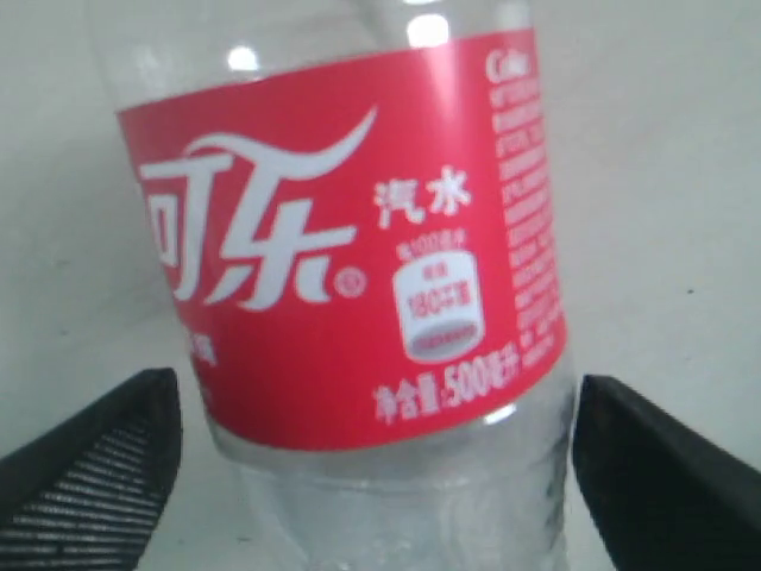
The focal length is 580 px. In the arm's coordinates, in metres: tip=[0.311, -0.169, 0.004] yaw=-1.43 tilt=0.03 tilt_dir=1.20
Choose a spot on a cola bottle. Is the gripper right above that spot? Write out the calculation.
Cola bottle: pixel (345, 261)
Going straight down, the gripper lands at: (386, 415)
Offset right in the image ≈ -0.006 m
Offset up in the image ≈ 0.046 m
Image right, in the arm's axes = (cos(yaw), sin(yaw)) = (cos(-1.43), sin(-1.43)) = (0.140, -0.990)
Image up, in the arm's axes = (-sin(yaw), cos(yaw)) = (0.990, 0.140)
Move = offset right × image right + offset up × image up = -0.006 × (0.140, -0.990) + 0.046 × (0.990, 0.140) = (0.045, 0.012) m
Target = tip + move = (0.311, -0.169) + (0.045, 0.012) = (0.356, -0.157) m
Distance to move = √(0.045² + 0.012²) = 0.047 m
Lined up (within 0.02 m)? 0.047 ≥ 0.02, so no
